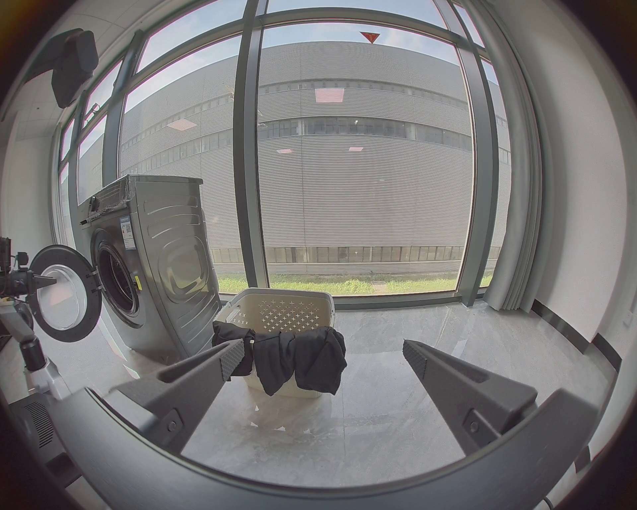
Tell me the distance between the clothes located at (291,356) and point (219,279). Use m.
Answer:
0.970 metres.
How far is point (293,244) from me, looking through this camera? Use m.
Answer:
1.054 metres.
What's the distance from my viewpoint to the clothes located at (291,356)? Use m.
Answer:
0.419 metres.
